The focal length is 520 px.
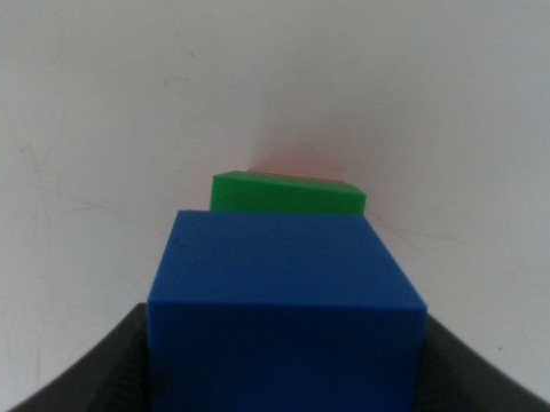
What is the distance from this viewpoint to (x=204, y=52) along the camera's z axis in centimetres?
25.4

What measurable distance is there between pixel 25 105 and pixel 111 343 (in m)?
0.202

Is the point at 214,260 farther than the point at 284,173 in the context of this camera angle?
No

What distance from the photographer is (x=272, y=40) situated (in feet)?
0.831

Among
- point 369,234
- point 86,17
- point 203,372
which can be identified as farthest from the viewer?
point 86,17

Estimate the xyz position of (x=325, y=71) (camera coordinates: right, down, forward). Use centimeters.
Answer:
(2.5, -6.5, 25.4)

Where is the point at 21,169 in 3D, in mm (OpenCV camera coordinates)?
(-130, -19, 258)

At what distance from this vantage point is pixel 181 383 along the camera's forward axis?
0.305 ft

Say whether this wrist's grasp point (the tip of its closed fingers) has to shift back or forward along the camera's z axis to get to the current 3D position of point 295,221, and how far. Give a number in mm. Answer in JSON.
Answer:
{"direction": "forward", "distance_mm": 22}

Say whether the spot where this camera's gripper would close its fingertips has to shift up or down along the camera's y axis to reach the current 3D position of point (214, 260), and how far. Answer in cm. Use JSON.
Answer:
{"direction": "up", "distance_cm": 2.1}

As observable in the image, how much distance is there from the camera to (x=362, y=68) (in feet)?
0.833

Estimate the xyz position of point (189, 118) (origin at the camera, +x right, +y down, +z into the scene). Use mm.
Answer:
(-43, -44, 256)

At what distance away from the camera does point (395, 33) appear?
0.831 ft

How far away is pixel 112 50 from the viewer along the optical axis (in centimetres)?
25.4

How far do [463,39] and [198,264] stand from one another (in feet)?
0.663

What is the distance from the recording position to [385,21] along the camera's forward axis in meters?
0.253

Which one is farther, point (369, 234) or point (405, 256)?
point (405, 256)

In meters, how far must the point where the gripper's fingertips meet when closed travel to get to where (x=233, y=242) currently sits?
0.026

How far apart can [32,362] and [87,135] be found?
123mm

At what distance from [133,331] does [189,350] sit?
0.053 ft

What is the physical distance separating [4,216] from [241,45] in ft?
0.491

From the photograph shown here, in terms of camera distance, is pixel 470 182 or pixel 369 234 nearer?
pixel 369 234

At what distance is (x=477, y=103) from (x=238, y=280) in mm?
197

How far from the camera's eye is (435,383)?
96mm

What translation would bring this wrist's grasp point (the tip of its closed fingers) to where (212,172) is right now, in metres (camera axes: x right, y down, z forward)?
(-0.030, -0.050, 0.139)

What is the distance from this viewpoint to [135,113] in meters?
0.256

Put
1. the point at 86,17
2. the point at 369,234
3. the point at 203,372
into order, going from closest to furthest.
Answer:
the point at 203,372
the point at 369,234
the point at 86,17
